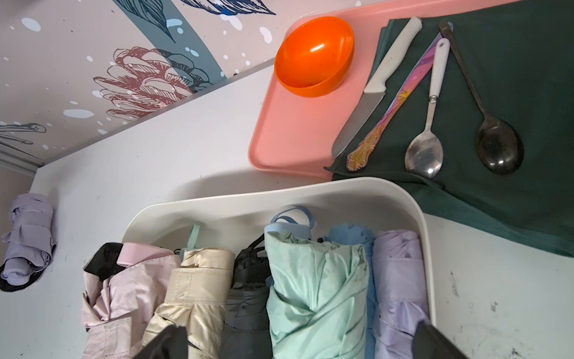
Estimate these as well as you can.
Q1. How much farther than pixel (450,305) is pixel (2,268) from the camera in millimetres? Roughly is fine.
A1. 253 millimeters

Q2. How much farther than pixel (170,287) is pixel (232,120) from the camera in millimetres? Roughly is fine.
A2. 204 millimeters

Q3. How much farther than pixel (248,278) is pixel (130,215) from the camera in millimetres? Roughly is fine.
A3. 218 millimeters

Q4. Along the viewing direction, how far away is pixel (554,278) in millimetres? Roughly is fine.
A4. 212 millimeters

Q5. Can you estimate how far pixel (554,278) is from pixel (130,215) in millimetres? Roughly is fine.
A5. 583 millimeters

